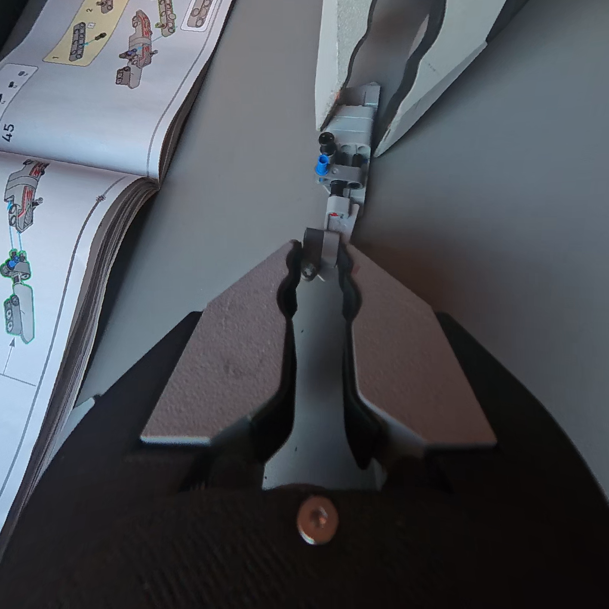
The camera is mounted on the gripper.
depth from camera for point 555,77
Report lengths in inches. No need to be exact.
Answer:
About 7 in.
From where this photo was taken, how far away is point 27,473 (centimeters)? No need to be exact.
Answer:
About 15 cm.
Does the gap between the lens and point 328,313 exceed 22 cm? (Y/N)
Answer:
N.
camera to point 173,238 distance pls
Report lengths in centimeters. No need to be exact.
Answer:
About 17 cm.
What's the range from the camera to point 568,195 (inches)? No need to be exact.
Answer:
About 6 in.
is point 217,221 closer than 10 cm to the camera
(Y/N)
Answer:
N.
